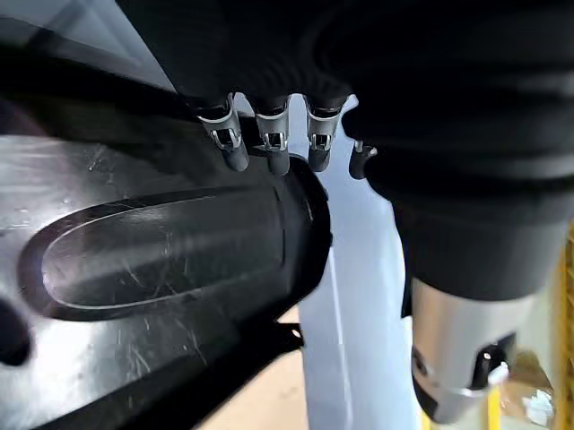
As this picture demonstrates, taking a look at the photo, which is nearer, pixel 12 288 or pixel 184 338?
pixel 12 288

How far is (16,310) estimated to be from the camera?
10.0cm

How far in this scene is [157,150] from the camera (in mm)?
140

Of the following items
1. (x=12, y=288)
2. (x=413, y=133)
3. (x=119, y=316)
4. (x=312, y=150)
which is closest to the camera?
(x=413, y=133)

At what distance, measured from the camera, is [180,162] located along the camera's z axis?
0.492 ft

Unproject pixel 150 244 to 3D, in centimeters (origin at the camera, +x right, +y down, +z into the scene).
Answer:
(-7.0, 0.6, 13.7)

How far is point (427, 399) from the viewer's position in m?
0.086

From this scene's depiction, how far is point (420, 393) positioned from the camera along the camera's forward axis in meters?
0.088

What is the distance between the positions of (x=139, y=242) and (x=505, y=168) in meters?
0.139

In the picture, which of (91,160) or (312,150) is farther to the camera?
(312,150)

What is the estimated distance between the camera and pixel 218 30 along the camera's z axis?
60 mm

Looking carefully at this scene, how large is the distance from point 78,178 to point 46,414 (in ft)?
0.301

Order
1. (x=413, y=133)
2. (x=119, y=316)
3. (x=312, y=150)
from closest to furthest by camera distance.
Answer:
(x=413, y=133)
(x=119, y=316)
(x=312, y=150)

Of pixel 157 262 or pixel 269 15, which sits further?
pixel 157 262

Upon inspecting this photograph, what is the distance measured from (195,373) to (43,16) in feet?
0.565

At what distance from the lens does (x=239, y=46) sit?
6.3 centimetres

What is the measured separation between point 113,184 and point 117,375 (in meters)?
0.085

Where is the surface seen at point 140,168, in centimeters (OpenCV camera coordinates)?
(-7.2, -3.0, 13.4)

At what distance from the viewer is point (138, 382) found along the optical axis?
0.434 ft

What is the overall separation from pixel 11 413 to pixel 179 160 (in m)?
0.121

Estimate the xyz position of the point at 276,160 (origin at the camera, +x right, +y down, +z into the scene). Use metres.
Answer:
(-0.010, -0.041, 0.165)

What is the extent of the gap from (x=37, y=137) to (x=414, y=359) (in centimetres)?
15.4

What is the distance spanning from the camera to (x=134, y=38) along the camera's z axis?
131mm
